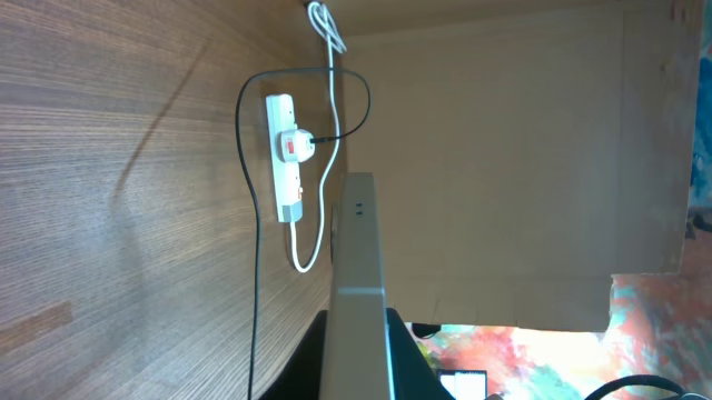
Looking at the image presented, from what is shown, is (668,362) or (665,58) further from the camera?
(668,362)

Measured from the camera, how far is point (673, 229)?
818mm

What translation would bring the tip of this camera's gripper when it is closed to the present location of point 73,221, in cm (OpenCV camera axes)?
(-21.3, -1.8, 17.5)

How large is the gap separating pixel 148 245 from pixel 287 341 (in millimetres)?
351

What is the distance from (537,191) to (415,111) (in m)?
0.356

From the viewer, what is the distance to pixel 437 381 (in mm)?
61

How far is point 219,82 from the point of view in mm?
444

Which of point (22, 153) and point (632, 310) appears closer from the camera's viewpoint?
point (22, 153)

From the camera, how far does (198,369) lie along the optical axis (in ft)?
1.310

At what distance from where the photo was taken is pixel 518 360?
2450 mm

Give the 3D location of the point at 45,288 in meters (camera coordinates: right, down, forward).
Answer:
(-0.219, 0.061, 0.250)

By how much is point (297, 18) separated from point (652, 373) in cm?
290.6

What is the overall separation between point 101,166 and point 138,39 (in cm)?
12.6

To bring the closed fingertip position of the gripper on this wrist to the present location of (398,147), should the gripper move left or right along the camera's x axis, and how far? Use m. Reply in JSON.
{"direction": "right", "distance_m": 0.108}

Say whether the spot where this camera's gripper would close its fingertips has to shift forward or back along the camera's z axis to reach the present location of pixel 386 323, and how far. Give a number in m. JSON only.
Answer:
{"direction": "back", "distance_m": 0.020}

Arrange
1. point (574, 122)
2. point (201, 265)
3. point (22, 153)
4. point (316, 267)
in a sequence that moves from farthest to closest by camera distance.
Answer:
point (574, 122), point (316, 267), point (201, 265), point (22, 153)

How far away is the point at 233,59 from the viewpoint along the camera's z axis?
47.3 centimetres

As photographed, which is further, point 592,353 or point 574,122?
point 592,353

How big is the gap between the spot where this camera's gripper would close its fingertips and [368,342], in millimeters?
27

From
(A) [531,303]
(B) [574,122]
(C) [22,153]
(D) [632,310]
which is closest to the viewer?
(C) [22,153]

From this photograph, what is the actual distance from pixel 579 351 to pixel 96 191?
111.27 inches

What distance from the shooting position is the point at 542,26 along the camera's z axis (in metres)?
0.801

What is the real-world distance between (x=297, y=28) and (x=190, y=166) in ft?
1.329

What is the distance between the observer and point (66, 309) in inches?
10.38

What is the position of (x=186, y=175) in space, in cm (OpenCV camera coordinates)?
(-18.3, -2.8, 38.6)

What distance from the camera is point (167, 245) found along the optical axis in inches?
14.13

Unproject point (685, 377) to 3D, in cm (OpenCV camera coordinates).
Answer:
(202.8, 108.8, 220.7)
